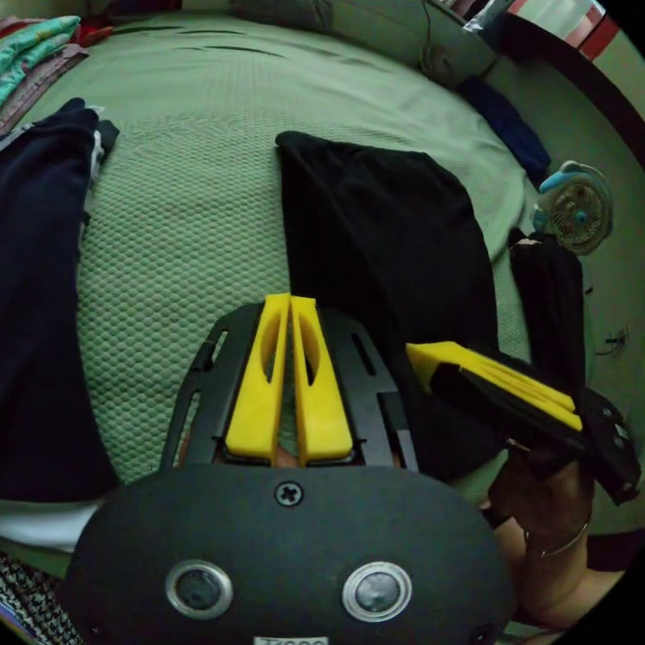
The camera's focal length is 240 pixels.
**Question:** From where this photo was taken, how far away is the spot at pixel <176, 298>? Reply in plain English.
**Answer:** Somewhere near 146 mm.

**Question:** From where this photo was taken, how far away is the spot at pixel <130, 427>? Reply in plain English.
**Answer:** Somewhere near 120 mm.

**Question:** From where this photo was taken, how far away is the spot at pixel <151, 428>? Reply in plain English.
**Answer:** Somewhere near 127 mm.

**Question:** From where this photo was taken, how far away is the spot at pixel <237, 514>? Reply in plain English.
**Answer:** Somewhere near 43 mm.

